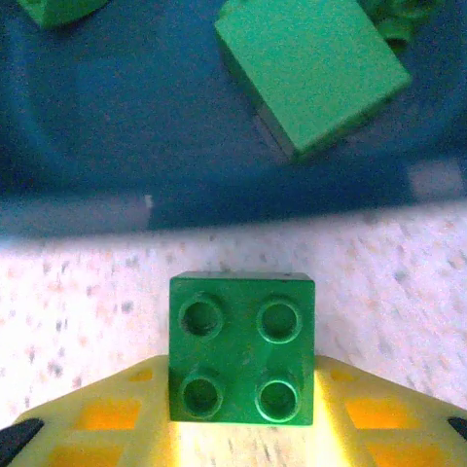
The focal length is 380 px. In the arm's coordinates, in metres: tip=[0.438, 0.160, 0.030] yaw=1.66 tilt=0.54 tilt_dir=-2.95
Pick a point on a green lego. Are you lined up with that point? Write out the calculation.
Green lego: pixel (240, 328)
Going straight down, the gripper lands at: (242, 378)
Error right in the image ≈ 0.000 m
Error up in the image ≈ 0.015 m
Image right, in the arm's axes = (cos(yaw), sin(yaw)) = (cos(1.66), sin(1.66)) = (-0.089, 0.996)
Image up, in the arm's axes = (-sin(yaw), cos(yaw)) = (-0.996, -0.089)
Move = error right · image right + error up · image up = 0.000 · (-0.089, 0.996) + 0.015 · (-0.996, -0.089) = (-0.015, -0.001) m
Target = tip + move = (0.438, 0.160) + (-0.015, -0.001) = (0.423, 0.159) m
Length of the move = √((-0.015)² + (-0.001)²) = 0.015 m
Lined up (within 0.02 m)? 0.015 < 0.02, so yes
